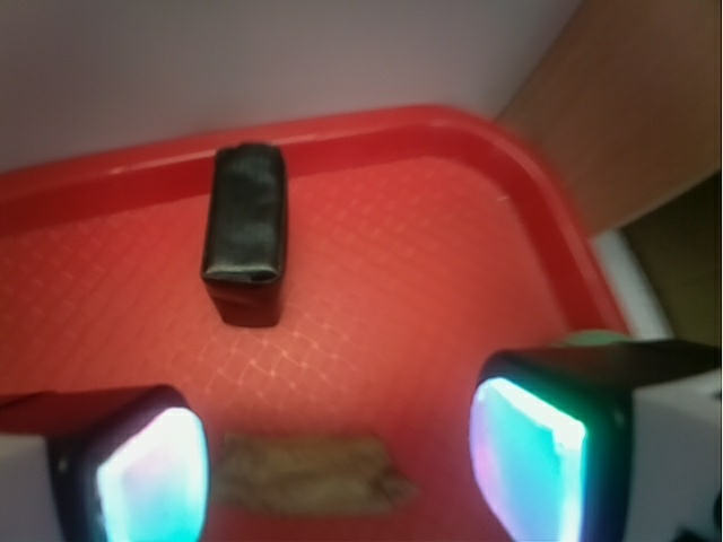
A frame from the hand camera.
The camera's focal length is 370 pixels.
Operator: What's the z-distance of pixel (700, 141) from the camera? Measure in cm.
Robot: 10.6 cm
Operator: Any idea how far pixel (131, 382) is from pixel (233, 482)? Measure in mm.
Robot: 49 mm
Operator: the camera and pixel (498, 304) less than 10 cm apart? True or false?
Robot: false
